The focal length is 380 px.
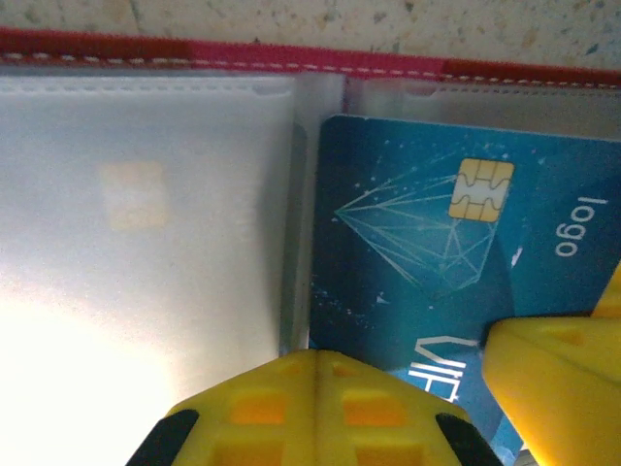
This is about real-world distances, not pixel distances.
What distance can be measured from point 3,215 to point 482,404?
102mm

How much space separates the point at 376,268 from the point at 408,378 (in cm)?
2.9

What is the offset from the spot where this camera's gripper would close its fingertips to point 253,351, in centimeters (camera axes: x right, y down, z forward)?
(-1.4, -0.7, -0.7)

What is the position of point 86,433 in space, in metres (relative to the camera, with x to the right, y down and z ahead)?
(-0.054, 0.049, 0.091)

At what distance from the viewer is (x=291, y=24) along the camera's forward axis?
6.0 centimetres

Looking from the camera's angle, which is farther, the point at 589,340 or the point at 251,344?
the point at 251,344

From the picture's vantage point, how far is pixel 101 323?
0.245 ft

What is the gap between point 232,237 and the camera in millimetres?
73

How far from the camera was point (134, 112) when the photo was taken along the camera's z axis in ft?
0.189

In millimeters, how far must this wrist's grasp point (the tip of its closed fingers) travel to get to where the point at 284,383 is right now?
23

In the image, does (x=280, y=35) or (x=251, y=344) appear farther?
(x=251, y=344)

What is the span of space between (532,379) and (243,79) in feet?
0.234

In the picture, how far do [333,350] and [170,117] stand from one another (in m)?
0.059

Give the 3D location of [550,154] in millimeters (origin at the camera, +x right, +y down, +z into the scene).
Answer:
(41, -13, 63)

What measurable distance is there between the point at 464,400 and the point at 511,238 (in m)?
0.041

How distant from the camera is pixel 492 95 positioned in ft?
0.243

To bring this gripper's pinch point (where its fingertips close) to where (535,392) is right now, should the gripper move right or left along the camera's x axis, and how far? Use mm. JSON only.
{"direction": "right", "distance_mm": 38}

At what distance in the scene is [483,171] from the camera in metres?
0.065

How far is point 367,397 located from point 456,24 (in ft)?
0.226

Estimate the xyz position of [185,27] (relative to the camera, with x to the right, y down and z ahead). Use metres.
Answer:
(-0.019, -0.031, 0.057)

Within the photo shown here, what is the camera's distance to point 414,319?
8.0 centimetres

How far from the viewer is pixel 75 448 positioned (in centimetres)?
9.2

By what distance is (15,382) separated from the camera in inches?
3.08
